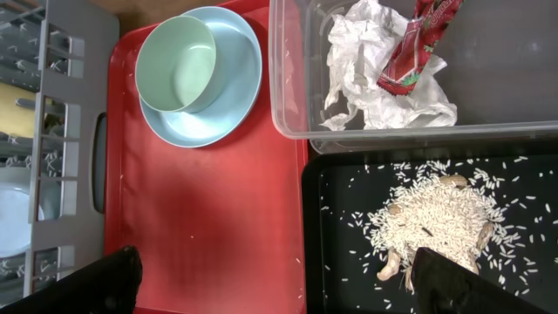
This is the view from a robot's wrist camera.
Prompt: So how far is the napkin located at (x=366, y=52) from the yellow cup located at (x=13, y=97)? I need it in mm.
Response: 436 mm

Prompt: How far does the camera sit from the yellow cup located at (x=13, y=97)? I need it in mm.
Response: 362 mm

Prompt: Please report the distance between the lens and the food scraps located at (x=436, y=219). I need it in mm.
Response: 268 mm

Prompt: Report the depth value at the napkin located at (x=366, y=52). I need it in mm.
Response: 266 mm

